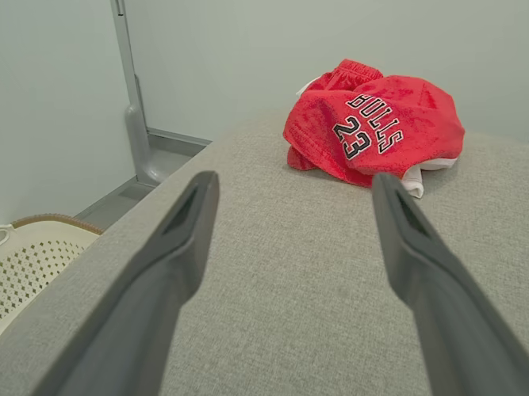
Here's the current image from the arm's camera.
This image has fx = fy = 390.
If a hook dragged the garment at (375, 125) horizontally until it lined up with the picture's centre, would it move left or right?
Left.
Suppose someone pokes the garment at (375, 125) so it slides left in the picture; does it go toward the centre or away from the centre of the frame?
Toward the centre.
